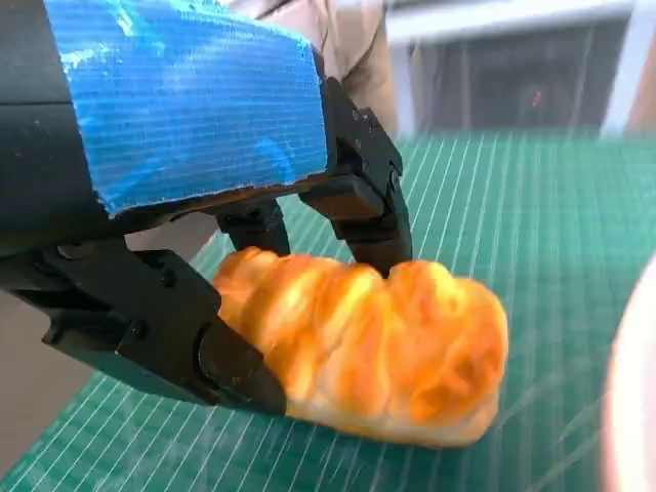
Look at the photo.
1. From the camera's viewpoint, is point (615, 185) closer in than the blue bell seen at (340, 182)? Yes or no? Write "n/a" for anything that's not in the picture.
n/a
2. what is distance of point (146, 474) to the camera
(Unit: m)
approx. 0.160 metres
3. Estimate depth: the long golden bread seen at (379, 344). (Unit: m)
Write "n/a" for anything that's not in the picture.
approx. 0.117 metres
